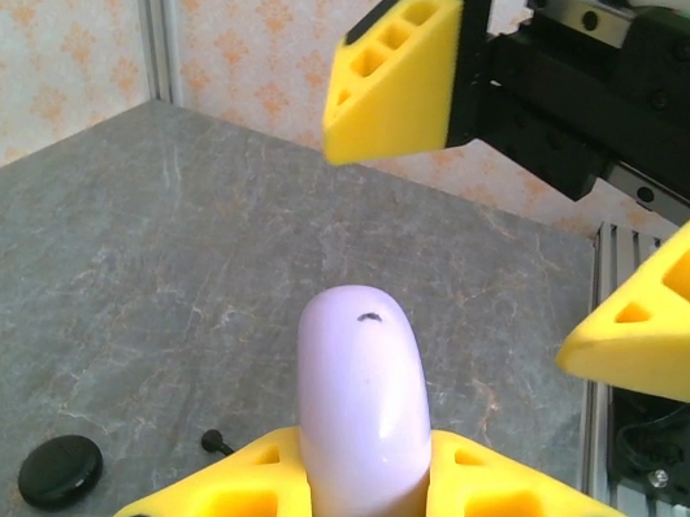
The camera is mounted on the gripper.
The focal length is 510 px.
The lilac charging case near x=361, y=402 to the black earbud near x=220, y=443, how far? Report lengths in mm.
=> 336 millimeters.
How much distance lies between the spot at x=389, y=230 and the spot at x=116, y=96, point to point? Report lengths in mm.
=> 493 millimeters.
The black earbud near x=220, y=443 is further than the lilac charging case near x=361, y=402 by how much? Report lengths in mm.
=> 302 millimeters.
The spot at x=276, y=282 and the spot at x=121, y=152: distance? Report lengths in mm.
=> 326 millimeters.
Tell me the distance from the viewpoint to the spot at x=389, y=230. Report lengths in mm.
=> 625 millimeters.
how far is it the spot at x=329, y=230 to the spot at x=424, y=120
Report lengths in mm.
=> 430 millimeters.
Depth estimate for the spot at x=121, y=152, please. Report lengths in mm.
=> 693 millimeters.
